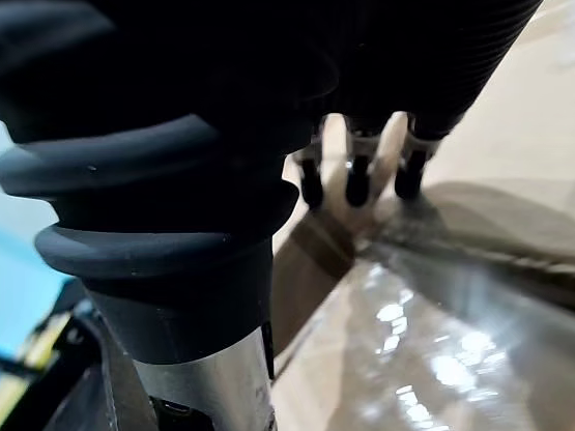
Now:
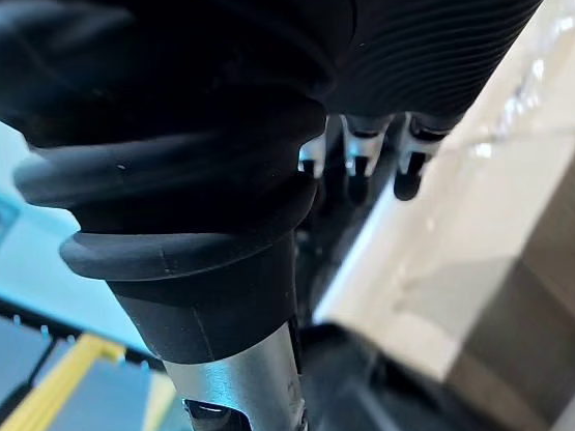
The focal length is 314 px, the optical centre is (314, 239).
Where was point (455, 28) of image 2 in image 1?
on the gripper
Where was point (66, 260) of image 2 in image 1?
on the gripper
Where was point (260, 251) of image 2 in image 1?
on the gripper
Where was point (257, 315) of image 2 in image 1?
on the gripper
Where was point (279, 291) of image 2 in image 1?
on the gripper
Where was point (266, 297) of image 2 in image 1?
on the gripper
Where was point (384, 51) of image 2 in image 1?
on the gripper
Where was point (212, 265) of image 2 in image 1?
on the gripper
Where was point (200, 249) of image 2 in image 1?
on the gripper
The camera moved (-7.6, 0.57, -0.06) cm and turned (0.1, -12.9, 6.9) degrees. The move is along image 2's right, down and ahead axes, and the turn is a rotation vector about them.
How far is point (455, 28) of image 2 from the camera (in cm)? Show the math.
Match in image 1: it moves with the camera, so can't triangulate
Estimated depth ≈ 7.4 cm
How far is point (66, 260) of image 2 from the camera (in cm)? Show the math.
Match in image 1: it moves with the camera, so can't triangulate
Estimated depth ≈ 6.7 cm
